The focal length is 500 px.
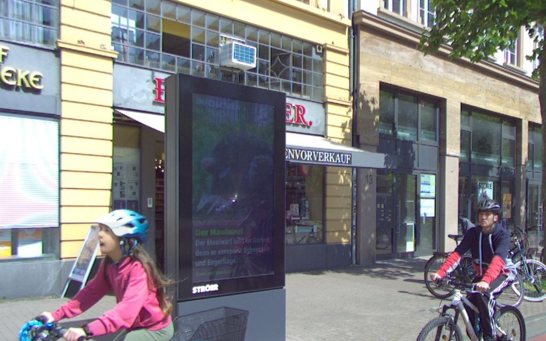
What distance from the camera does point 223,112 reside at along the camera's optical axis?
487cm

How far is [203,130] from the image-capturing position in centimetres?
467

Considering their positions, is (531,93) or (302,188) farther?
(531,93)

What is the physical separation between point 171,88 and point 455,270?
121 inches

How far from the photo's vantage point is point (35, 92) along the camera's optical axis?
26.5ft

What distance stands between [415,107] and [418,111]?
0.18 m

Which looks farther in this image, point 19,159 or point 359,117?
point 359,117

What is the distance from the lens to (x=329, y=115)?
11.9 m

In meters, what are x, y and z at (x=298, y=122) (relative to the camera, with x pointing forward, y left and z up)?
(11.34, -0.60, 1.03)

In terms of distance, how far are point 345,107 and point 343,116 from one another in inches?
9.4

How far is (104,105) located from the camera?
8654 millimetres

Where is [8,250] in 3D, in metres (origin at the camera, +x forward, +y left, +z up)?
(8.40, 4.33, -1.28)

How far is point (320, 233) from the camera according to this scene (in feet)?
39.2

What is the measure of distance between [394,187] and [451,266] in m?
9.06

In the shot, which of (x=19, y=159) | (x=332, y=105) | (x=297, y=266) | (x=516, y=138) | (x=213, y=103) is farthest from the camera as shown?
(x=516, y=138)

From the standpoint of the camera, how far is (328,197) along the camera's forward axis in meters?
11.8

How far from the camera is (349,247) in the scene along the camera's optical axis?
12019 mm

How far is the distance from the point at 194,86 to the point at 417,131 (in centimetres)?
1086

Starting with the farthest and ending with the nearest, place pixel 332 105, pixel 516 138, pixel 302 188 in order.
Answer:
1. pixel 516 138
2. pixel 302 188
3. pixel 332 105

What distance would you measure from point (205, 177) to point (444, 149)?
11.6 m

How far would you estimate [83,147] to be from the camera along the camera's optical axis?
27.6ft

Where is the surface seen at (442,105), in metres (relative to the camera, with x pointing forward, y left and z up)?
(14.79, -5.05, 1.84)

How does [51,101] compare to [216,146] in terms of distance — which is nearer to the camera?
[216,146]
